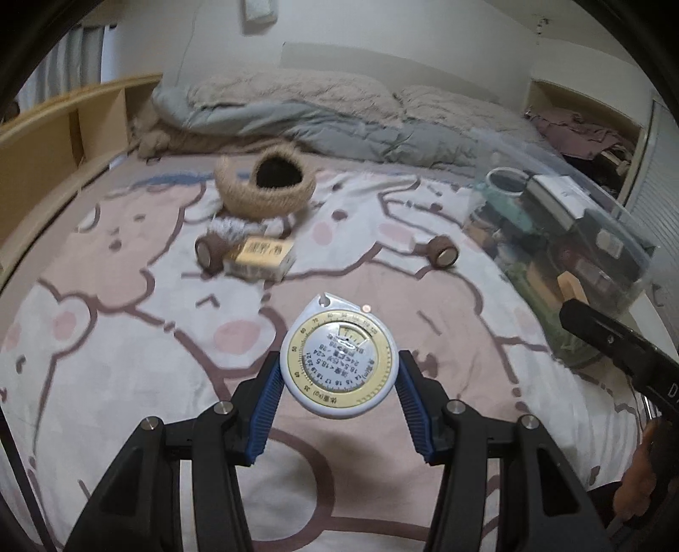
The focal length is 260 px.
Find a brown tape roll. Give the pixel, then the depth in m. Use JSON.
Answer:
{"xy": [210, 251], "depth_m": 0.277}

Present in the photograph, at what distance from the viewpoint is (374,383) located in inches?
3.93

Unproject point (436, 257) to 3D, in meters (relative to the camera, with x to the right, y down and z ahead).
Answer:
(0.134, -0.046, 0.332)

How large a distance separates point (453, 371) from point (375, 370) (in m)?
0.162

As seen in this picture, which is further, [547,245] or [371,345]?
[547,245]

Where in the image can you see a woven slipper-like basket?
(265,187)

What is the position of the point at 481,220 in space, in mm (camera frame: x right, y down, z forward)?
(250, -122, 389)

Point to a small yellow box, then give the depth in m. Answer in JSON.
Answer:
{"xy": [261, 254], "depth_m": 0.283}

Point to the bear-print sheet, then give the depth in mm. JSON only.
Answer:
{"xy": [127, 339], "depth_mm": 199}

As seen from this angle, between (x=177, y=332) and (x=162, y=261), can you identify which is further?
(x=162, y=261)

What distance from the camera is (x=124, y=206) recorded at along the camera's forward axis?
1.145ft

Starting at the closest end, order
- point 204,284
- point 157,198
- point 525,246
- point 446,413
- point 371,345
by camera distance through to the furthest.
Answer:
1. point 446,413
2. point 371,345
3. point 204,284
4. point 525,246
5. point 157,198

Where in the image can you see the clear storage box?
(564,229)

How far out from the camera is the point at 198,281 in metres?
0.281

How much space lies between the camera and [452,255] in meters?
0.333

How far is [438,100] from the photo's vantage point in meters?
0.711

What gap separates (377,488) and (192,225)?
1.360ft

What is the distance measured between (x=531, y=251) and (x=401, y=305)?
216 mm

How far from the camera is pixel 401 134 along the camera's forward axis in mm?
674

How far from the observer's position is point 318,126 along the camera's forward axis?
0.635 meters

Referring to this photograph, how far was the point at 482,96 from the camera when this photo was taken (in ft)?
3.090

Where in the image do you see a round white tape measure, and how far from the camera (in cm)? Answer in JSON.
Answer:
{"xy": [338, 361], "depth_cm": 10.5}

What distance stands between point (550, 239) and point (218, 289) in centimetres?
41.8
